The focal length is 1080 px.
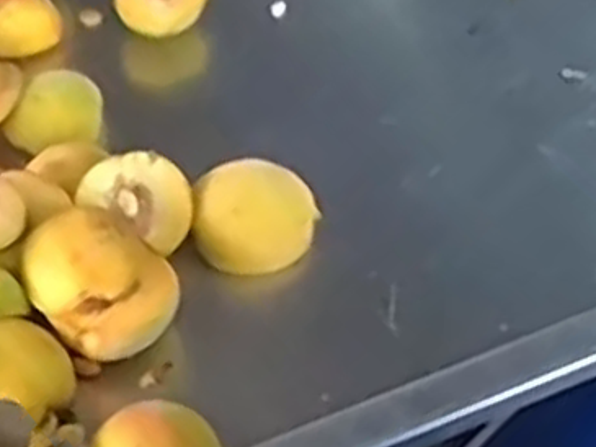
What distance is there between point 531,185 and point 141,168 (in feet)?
0.71

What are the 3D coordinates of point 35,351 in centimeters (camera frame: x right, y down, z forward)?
(-12.2, 6.0, 49.1)

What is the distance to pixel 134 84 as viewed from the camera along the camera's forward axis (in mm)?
700

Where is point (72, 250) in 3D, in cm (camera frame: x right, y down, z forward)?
(-10.4, 1.2, 49.2)

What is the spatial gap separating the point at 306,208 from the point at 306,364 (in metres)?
0.10

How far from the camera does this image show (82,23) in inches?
27.91

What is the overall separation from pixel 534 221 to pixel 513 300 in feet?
0.17

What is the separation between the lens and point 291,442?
0.44 m

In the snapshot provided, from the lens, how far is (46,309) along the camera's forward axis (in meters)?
0.50

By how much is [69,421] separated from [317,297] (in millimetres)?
174

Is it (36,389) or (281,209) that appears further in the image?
(281,209)

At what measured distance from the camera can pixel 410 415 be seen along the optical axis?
452 mm

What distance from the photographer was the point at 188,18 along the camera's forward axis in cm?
68.4

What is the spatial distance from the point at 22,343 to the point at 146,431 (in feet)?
0.25

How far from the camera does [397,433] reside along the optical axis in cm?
44.6

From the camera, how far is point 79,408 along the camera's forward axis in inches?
19.97

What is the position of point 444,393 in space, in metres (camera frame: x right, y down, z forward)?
(0.059, 0.070, 0.457)

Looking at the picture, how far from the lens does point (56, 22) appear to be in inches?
26.75

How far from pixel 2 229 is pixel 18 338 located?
2.18 inches
